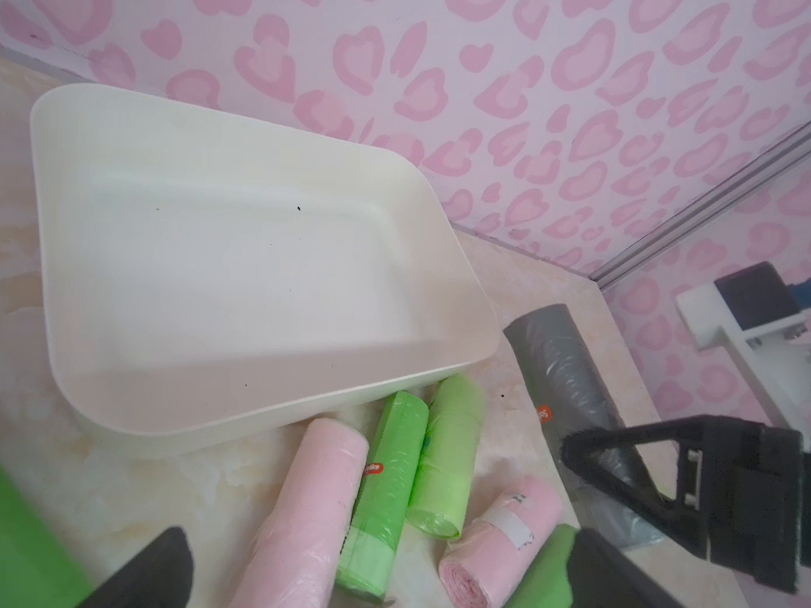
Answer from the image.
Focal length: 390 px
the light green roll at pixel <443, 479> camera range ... 12.4 inches
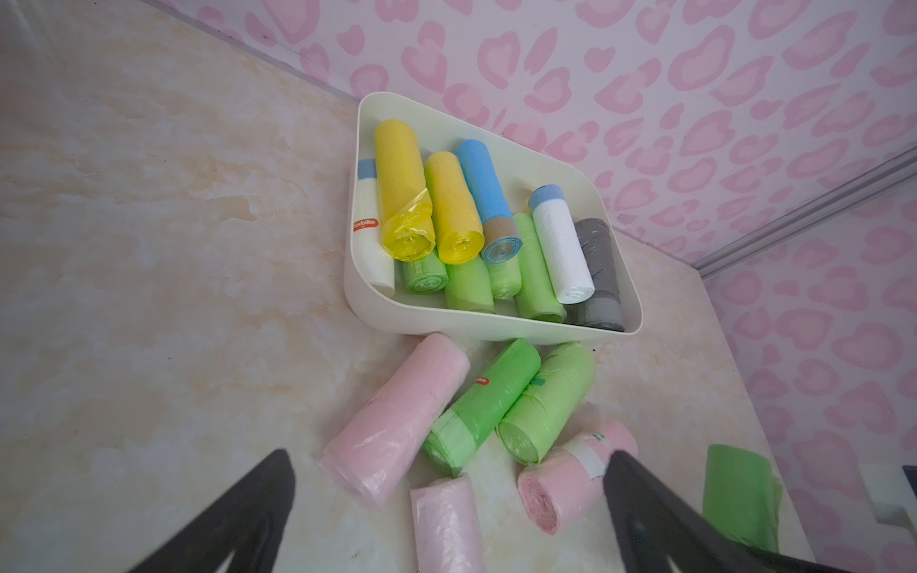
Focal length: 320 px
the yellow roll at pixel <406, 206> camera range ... 11.5 inches
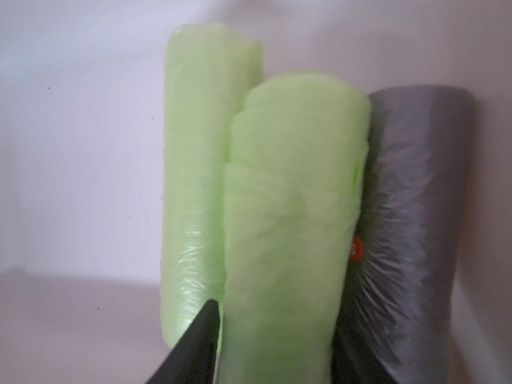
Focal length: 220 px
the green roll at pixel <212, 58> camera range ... 3.5 inches
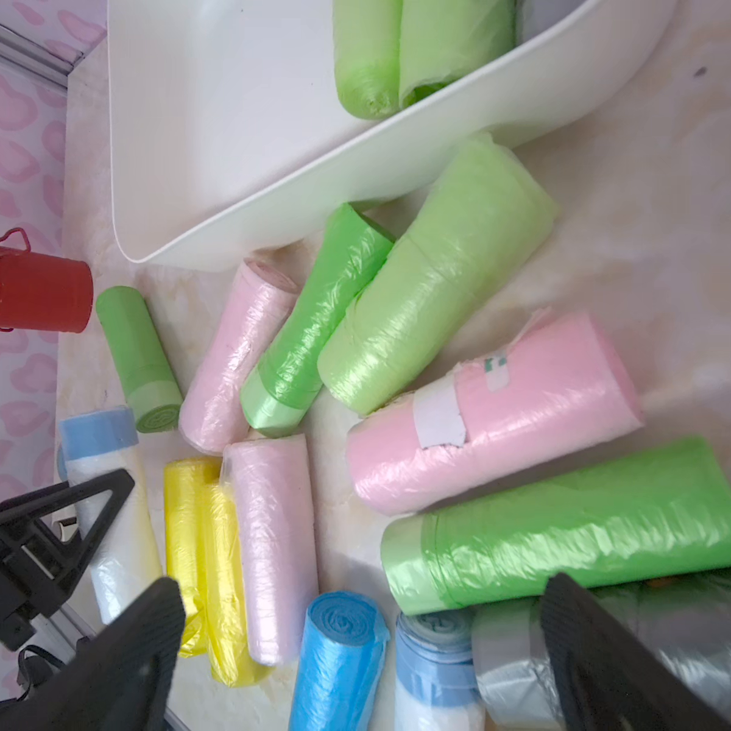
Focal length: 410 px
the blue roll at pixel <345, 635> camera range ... 9.4 inches
